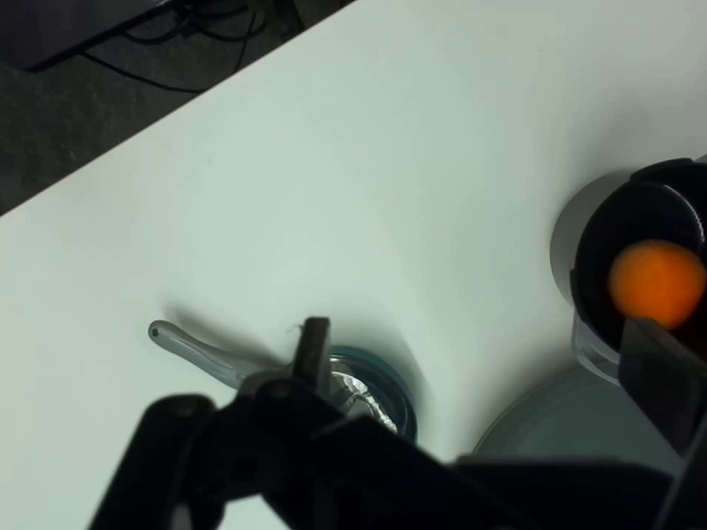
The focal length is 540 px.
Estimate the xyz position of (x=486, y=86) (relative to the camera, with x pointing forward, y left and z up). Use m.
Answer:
(0.360, -0.089, 0.120)

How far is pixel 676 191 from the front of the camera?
1.133 feet

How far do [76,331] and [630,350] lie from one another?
411mm

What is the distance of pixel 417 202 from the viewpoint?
0.379 metres

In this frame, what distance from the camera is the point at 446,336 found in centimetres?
39.2

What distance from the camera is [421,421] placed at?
405 mm

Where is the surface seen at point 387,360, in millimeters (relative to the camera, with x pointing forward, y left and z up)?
(402, -25, -71)

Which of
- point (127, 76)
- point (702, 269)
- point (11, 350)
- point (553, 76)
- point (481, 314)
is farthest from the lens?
point (127, 76)

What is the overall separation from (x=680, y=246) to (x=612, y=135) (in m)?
0.085

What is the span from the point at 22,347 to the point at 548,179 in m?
0.425

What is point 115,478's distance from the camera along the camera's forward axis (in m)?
0.092

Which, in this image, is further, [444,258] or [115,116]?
[115,116]

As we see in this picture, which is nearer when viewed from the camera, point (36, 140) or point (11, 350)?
point (11, 350)

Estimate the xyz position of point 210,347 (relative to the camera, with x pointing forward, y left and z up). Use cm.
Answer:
(39.8, 10.4, -6.0)

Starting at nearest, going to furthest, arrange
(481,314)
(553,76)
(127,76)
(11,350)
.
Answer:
(553,76) → (481,314) → (11,350) → (127,76)

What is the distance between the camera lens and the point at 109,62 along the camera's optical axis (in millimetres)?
1282

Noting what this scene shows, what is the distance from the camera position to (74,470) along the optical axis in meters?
0.454

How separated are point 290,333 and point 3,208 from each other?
4.240 ft

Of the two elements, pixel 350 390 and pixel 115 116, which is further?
pixel 115 116

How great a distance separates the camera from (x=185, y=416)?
106 millimetres

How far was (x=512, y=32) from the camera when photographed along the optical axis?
0.352 meters

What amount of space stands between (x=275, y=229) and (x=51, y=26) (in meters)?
0.219

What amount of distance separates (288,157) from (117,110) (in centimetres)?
108.6
